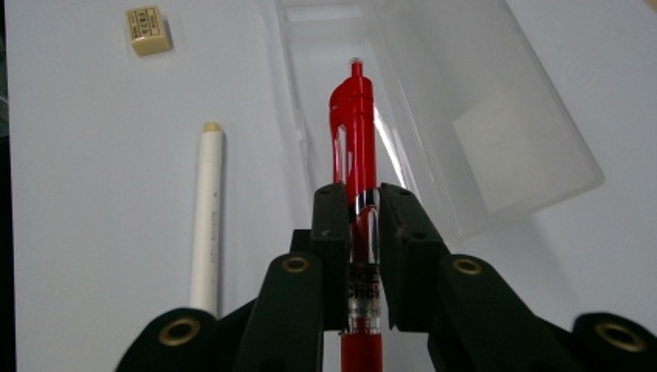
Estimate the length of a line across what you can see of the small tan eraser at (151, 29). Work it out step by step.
Actual size ≈ 2.3 cm
Opposite edges: (129, 35), (164, 26)
Size in the image = √((164 - 129)² + (35 - 26)²) = 36 px
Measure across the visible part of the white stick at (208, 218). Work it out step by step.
Actual size ≈ 1.3 cm
Opposite edges: (195, 218), (220, 219)
Size in the image = √((220 - 195)² + (219 - 218)²) = 25 px
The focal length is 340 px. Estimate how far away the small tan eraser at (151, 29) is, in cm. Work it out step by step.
Depth = focal length · actual size / size in the image = 340 · 2.3 / 36 = 21.7 cm
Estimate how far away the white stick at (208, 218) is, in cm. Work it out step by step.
Depth = focal length · actual size / size in the image = 340 · 1.3 / 25 = 17.7 cm
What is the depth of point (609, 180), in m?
0.222
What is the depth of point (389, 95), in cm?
23.8
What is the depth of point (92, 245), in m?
0.182
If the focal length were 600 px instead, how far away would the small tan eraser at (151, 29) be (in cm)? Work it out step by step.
Depth = focal length · actual size / size in the image = 600 · 2.3 / 36 = 38.3 cm
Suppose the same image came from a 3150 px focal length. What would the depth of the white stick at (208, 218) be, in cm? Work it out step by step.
Depth = focal length · actual size / size in the image = 3150 · 1.3 / 25 = 163.8 cm
